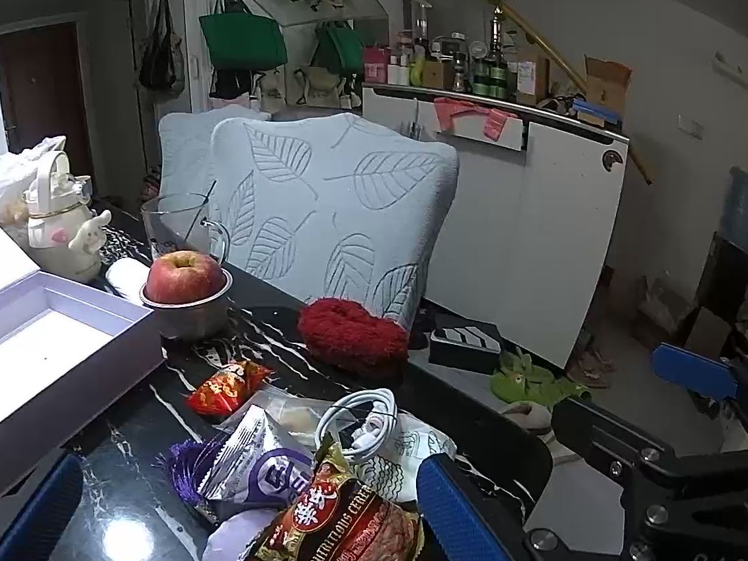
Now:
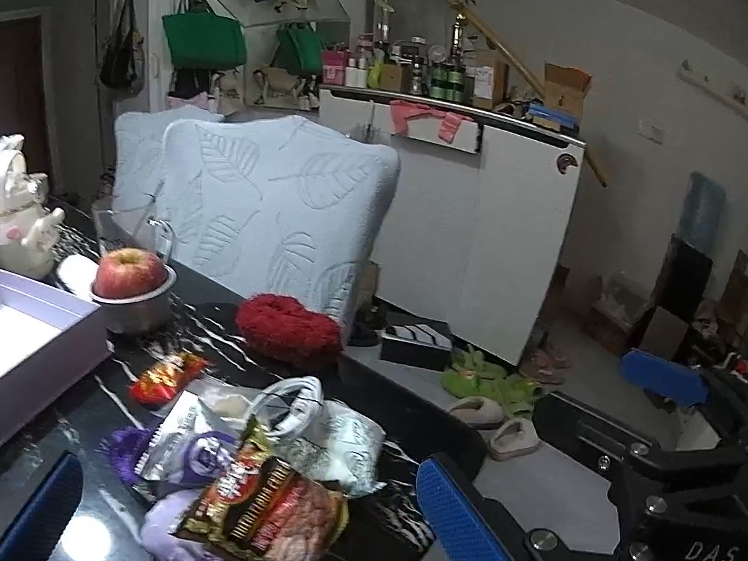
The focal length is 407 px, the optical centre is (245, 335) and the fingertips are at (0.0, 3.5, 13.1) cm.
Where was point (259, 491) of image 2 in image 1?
[338, 517]
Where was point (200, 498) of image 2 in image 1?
[273, 524]
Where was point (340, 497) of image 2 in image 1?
[417, 519]
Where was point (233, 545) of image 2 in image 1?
out of view
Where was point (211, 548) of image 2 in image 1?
out of view
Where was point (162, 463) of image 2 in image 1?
[226, 482]
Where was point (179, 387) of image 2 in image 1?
[241, 398]
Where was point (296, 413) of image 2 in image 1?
[370, 428]
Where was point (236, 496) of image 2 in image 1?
[313, 523]
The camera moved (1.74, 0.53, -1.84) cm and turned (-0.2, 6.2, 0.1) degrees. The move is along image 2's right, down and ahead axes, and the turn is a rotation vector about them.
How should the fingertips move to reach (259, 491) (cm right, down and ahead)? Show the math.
Same point in image 1: (338, 517)
Lens distortion: too large to triangulate
Depth by eye ~ 19.2 cm
Right of the camera ~ 0.7 cm
Down from the camera ~ 7.8 cm
From the fingertips = (right, down, depth) - fingertips = (0.7, 7.8, 19.2) - (0.0, 3.5, 13.1) = (0.7, 4.3, 6.1) cm
Between the fingers? no
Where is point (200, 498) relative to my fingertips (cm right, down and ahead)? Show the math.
Same point in image 1: (273, 524)
Lens distortion: too large to triangulate
Depth by eye ~ 19.5 cm
Right of the camera ~ -2.3 cm
Down from the camera ~ 8.3 cm
From the fingertips = (right, down, depth) - fingertips = (-2.3, 8.3, 19.5) - (0.0, 3.5, 13.1) = (-2.3, 4.8, 6.4) cm
Between the fingers? no
